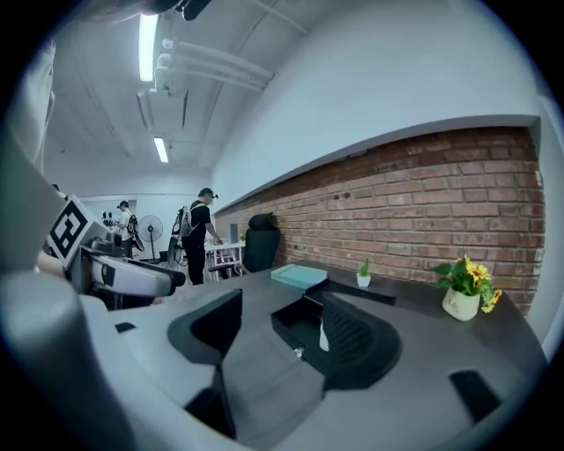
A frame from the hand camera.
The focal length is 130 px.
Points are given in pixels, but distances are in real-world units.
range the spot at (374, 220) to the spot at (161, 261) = 199.2 inches.
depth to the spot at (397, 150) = 19.0 inches.
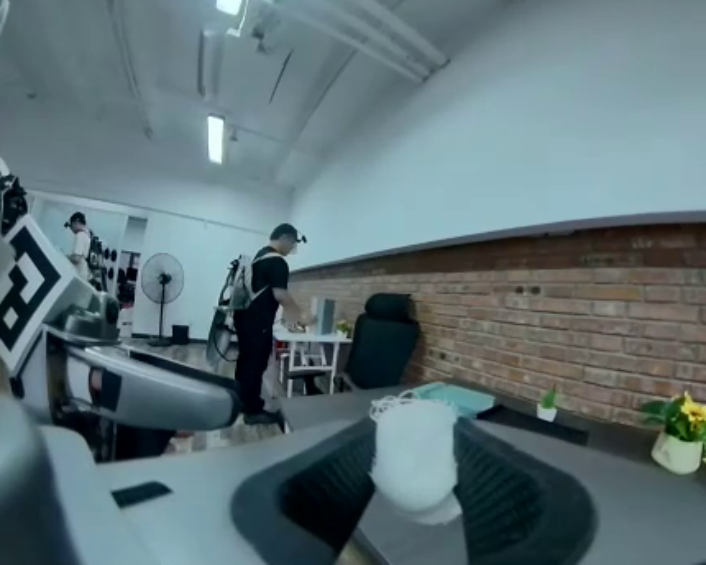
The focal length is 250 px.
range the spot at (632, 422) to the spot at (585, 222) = 27.2 inches.
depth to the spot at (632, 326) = 17.7 inches.
